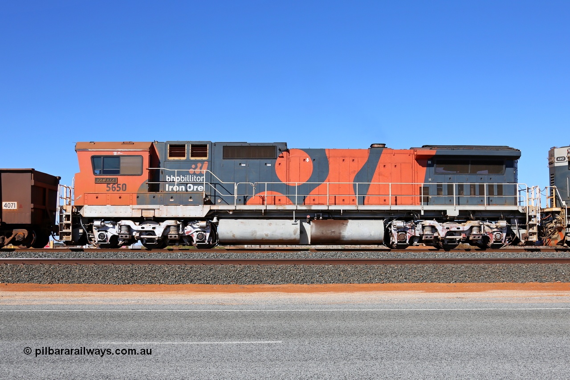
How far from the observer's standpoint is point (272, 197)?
16344mm

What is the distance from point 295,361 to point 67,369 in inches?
85.8

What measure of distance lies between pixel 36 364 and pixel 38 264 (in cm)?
866

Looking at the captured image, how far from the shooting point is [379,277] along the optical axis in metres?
11.0

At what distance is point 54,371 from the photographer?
4098 millimetres

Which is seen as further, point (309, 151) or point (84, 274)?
point (309, 151)

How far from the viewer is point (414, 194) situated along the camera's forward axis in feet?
54.1

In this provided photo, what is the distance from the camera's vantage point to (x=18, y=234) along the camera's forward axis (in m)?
15.9

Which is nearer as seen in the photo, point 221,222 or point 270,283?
point 270,283

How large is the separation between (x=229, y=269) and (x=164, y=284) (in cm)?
169

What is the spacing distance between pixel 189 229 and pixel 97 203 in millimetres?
3445

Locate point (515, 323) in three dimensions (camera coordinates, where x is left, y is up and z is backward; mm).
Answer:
(-3148, -1828, -5992)

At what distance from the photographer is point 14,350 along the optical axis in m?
4.70

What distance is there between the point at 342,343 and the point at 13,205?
15043 millimetres

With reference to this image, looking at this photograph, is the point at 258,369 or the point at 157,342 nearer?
the point at 258,369

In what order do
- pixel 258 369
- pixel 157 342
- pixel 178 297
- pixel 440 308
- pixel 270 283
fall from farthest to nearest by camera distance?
pixel 270 283 → pixel 178 297 → pixel 440 308 → pixel 157 342 → pixel 258 369

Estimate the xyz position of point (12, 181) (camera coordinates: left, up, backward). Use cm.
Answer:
(995, 31, -1598)

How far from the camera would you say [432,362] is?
4.37m

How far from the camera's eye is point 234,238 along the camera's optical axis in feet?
51.2

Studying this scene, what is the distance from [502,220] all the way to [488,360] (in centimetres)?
1287

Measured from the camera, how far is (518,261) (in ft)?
42.0

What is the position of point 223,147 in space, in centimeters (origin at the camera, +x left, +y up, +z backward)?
(230, 160, -1636)

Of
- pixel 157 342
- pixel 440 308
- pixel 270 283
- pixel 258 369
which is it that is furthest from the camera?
pixel 270 283
